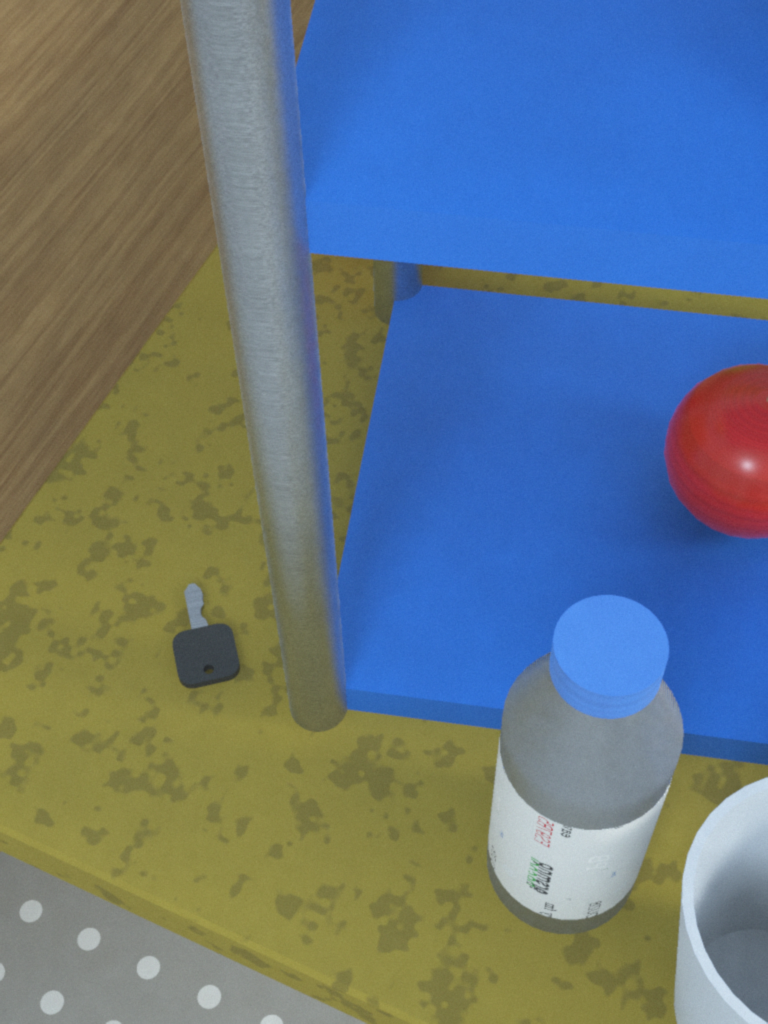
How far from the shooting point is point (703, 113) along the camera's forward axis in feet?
1.119

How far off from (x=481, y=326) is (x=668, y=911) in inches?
10.12

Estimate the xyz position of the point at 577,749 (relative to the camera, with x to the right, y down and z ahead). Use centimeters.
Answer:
(5.2, 6.4, 39.0)

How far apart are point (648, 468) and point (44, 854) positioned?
27.3 cm

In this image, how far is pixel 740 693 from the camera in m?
0.519

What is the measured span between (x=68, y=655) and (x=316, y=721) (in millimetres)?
102

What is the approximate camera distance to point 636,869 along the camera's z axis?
18.25 inches

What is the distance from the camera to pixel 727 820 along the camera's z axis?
1.355ft

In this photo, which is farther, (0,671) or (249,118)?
(0,671)

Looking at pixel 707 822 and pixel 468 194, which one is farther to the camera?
pixel 707 822

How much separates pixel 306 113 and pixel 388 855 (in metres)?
0.269

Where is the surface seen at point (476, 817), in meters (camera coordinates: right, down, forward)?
(0.033, 0.108, 0.511)

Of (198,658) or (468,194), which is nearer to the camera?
(468,194)

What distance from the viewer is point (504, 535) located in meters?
0.559

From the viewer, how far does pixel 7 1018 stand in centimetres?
122.4

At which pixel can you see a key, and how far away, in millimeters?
(204,647), 548 millimeters

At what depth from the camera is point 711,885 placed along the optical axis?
1.446 ft

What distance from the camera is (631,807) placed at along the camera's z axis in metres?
0.403
